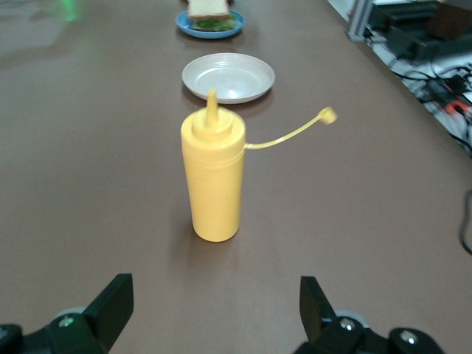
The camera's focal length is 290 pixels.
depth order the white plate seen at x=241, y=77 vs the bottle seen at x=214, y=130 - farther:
The white plate
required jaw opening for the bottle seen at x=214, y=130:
2.3 inches
